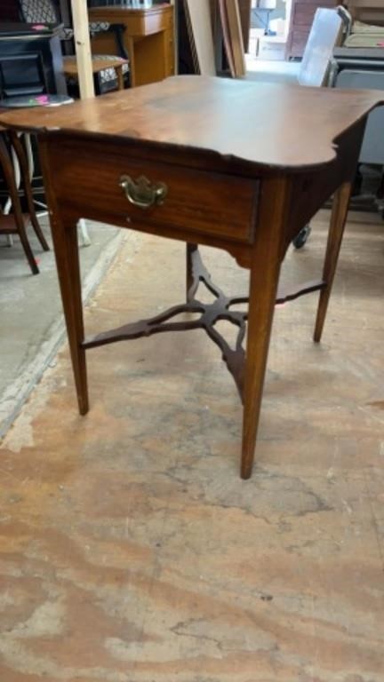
the tapered table leg at x=262, y=309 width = 0.05 meters
measured distance the brass drawer pull at x=143, y=191 to the table drawer at x=177, y=186 = 0.08 meters
the brass drawer pull at x=143, y=191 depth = 1.64 meters
viewer distance to the tapered table leg at x=262, y=309 = 1.66 meters
length of the tapered table leg at x=262, y=309 = 0.63 meters
